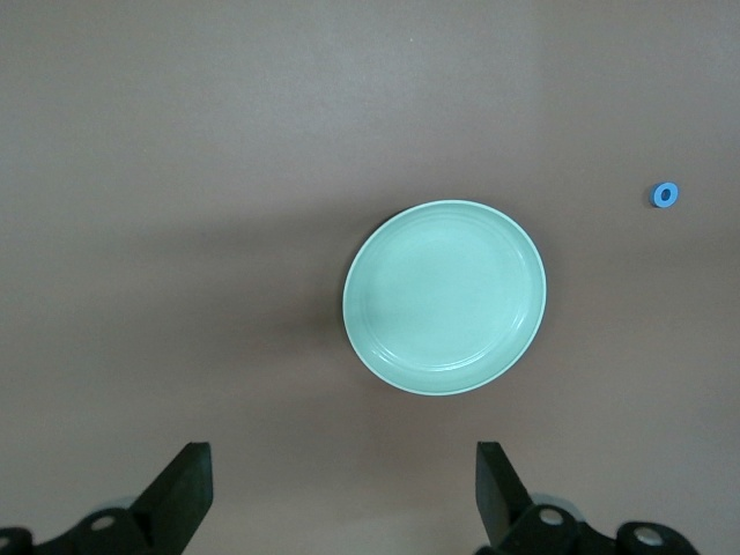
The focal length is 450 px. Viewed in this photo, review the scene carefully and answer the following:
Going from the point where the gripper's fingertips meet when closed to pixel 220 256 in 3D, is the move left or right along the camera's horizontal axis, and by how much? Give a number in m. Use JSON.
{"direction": "left", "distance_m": 0.133}

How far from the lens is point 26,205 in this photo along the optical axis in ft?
1.27

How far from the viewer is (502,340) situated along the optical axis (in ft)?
1.51

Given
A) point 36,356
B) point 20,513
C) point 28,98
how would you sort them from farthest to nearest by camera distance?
1. point 20,513
2. point 36,356
3. point 28,98

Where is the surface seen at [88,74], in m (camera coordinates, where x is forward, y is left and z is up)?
(0.365, 0.234, 0.171)

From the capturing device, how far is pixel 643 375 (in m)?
0.50

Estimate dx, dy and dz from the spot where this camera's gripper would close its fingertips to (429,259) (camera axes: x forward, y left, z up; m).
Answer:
(0.270, -0.064, 0.084)

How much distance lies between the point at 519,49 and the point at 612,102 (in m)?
0.10

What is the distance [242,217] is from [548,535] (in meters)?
0.37

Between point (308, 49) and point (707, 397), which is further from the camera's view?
point (707, 397)

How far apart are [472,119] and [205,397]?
37.7 centimetres

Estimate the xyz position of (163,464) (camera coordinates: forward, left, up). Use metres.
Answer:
(0.475, 0.224, -0.194)

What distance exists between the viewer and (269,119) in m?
0.39

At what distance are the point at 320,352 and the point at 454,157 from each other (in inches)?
9.06

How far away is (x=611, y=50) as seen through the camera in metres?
0.40

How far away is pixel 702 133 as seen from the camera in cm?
43.0

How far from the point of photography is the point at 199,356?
44.5 centimetres

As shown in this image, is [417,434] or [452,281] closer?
[452,281]

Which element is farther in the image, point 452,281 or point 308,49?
point 452,281

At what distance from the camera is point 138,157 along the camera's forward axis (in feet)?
1.27

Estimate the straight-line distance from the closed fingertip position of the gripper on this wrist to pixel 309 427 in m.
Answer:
0.33

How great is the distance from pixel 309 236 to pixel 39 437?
0.35 m

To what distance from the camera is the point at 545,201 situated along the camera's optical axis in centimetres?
43.4

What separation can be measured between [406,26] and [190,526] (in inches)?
15.34

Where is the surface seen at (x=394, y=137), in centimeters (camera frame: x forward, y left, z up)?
(40.3, -1.9, 13.1)

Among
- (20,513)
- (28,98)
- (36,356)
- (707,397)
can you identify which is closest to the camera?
(28,98)

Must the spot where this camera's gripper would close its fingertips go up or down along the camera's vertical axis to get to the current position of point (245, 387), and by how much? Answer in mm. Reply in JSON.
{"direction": "down", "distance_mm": 46}
